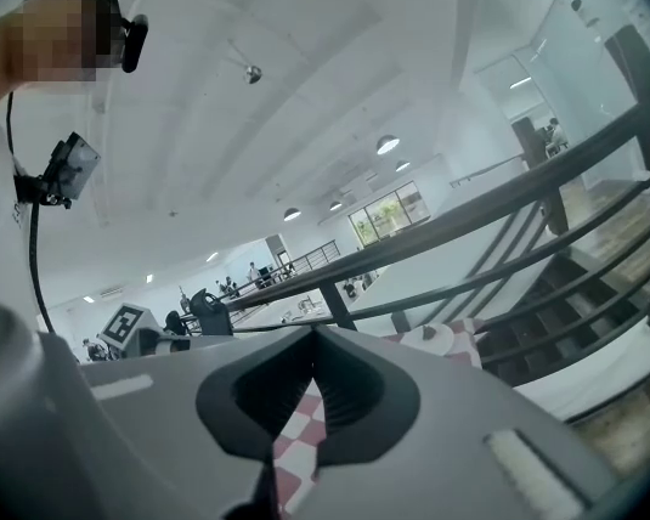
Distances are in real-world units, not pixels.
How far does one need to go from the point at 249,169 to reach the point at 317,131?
1934mm

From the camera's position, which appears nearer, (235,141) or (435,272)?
(435,272)

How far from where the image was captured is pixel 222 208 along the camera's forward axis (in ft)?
15.62

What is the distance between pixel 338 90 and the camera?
2784mm

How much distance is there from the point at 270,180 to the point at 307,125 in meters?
2.01

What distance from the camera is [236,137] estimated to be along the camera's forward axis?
2948 millimetres

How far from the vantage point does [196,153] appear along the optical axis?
2757mm

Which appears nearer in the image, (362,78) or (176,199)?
(362,78)

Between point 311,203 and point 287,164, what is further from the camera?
point 311,203

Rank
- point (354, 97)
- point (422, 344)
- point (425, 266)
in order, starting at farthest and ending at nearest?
point (354, 97), point (425, 266), point (422, 344)

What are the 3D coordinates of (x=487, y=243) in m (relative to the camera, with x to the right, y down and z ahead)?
(1.723, -0.132, 1.596)

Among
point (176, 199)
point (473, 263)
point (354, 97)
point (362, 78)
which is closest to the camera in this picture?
point (473, 263)

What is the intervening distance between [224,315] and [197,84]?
10.020 feet

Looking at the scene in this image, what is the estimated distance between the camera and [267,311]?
4770 mm

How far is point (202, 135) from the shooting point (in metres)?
2.46

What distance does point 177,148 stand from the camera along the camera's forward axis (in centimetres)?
240.9

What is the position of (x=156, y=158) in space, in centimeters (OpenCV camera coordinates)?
(-308.0, -177.8, 228.3)

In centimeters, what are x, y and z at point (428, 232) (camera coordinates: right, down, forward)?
(32.0, -7.9, 52.6)

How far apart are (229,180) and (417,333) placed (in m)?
5.01

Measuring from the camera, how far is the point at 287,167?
461.8 centimetres

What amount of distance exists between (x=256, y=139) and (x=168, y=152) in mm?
1795

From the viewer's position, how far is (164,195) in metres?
3.24

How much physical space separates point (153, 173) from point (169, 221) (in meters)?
1.62
